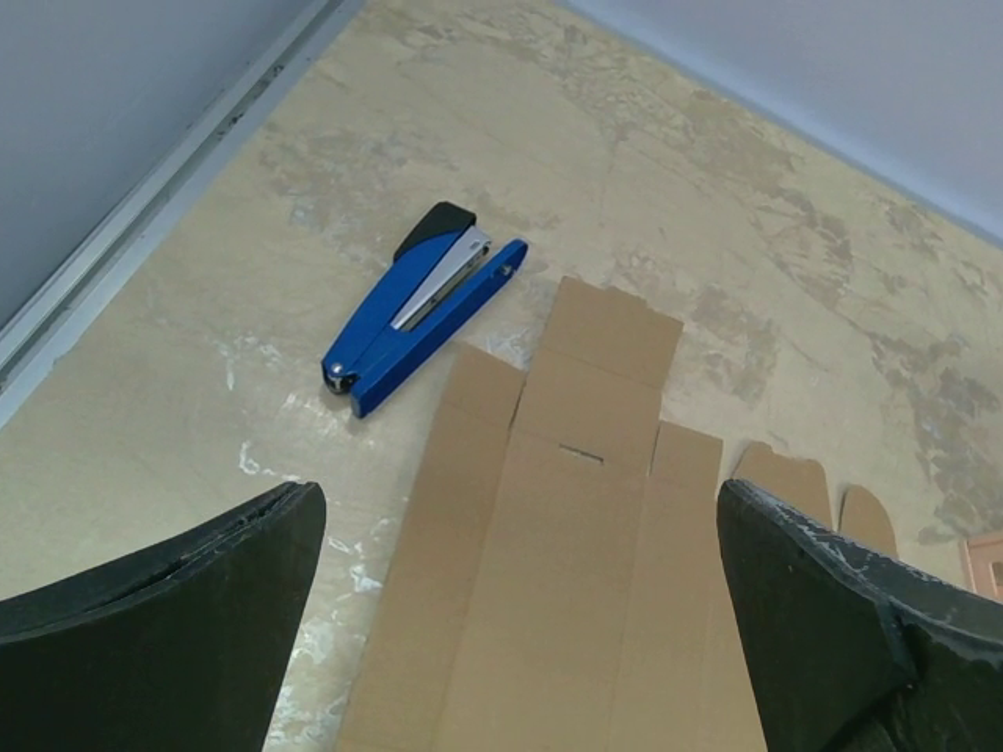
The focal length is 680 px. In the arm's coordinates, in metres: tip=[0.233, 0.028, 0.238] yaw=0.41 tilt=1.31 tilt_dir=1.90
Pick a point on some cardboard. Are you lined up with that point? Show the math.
Cardboard: at (554, 643)
Where the gripper would land if it went straight down: (399, 622)
Gap right in the picture ≈ 0.084 m
Gap up in the picture ≈ -0.006 m
Picture right, in the arm's axes = (cos(yaw), sin(yaw)) = (cos(0.41), sin(0.41)) = (0.917, 0.399)
Picture up, in the arm's axes = (-sin(yaw), cos(yaw)) = (-0.399, 0.917)
Move = gap right · picture right + gap up · picture up = 0.084 · (0.917, 0.399) + (-0.006) · (-0.399, 0.917) = (0.079, 0.028) m
Goal = tip + move = (0.233, 0.028) + (0.079, 0.028) = (0.312, 0.056) m
Length of the move = √(0.079² + 0.028²) = 0.084 m
Lined up (within 0.02 m)? 0.084 ≥ 0.02, so no
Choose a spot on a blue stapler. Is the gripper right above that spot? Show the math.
Blue stapler: at (447, 274)
Where the gripper would land if it went straight down: (399, 622)
Gap right in the picture ≈ 0.006 m
Gap up in the picture ≈ 0.199 m
Picture right, in the arm's axes = (cos(yaw), sin(yaw)) = (cos(0.41), sin(0.41)) = (0.917, 0.399)
Picture up, in the arm's axes = (-sin(yaw), cos(yaw)) = (-0.399, 0.917)
Move = gap right · picture right + gap up · picture up = 0.006 · (0.917, 0.399) + 0.199 · (-0.399, 0.917) = (-0.074, 0.185) m
Goal = tip + move = (0.233, 0.028) + (-0.074, 0.185) = (0.159, 0.213) m
Length of the move = √((-0.074)² + 0.185²) = 0.199 m
Lined up (within 0.02 m)? 0.199 ≥ 0.02, so no
